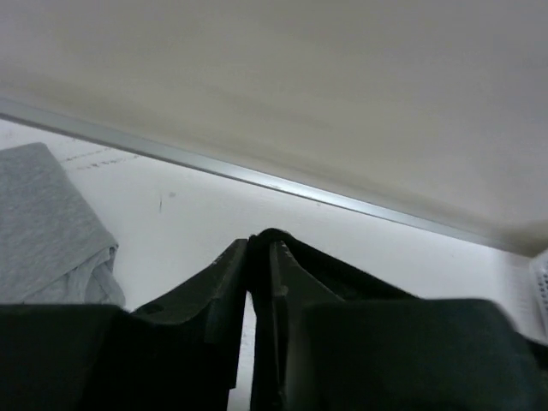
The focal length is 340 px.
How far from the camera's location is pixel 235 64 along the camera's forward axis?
13.40 inches

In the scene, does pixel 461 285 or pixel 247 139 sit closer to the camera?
pixel 247 139

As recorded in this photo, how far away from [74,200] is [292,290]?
0.362m

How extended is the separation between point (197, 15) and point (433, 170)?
0.357 meters

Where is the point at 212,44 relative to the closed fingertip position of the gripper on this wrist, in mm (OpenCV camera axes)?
(-48, -178, 172)

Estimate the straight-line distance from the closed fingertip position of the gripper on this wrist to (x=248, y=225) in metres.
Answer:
0.304

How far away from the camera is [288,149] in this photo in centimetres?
45.5

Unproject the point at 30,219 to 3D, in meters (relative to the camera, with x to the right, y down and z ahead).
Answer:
(-0.241, 0.009, 0.335)

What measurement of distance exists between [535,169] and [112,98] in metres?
0.547

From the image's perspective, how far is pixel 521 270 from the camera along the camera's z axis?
0.598m

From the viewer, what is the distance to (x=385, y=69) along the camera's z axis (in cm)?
32.5

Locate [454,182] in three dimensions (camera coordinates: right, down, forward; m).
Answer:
(0.271, -0.040, 0.481)

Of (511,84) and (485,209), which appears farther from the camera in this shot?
(485,209)

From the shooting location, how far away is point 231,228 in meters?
0.444

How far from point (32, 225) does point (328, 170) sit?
0.371 m

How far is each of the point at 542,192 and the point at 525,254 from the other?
0.646 ft

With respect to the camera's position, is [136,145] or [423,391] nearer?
[423,391]

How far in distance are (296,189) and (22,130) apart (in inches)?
14.35

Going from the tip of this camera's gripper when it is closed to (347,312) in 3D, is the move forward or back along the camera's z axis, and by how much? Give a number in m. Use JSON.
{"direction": "back", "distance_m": 0.117}

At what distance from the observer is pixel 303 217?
1.602 feet

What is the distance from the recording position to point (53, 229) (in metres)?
0.340

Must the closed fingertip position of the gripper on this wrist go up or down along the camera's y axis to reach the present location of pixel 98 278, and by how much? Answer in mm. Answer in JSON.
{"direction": "down", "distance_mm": 56}

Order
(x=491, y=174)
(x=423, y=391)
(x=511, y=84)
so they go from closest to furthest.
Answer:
1. (x=423, y=391)
2. (x=511, y=84)
3. (x=491, y=174)

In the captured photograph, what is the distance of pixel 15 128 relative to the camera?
406 mm

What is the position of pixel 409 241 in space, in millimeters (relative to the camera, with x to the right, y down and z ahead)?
(230, 50, 538)

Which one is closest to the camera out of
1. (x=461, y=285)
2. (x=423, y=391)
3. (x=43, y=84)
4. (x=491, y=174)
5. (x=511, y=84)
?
(x=423, y=391)

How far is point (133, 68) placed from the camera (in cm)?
36.1
